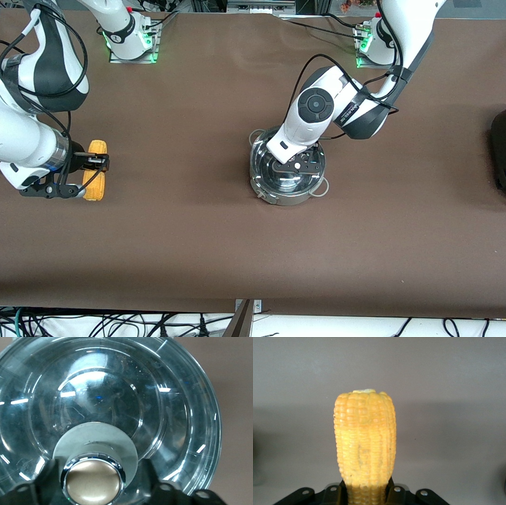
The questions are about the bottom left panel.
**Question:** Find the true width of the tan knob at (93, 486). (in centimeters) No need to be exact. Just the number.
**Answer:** 4

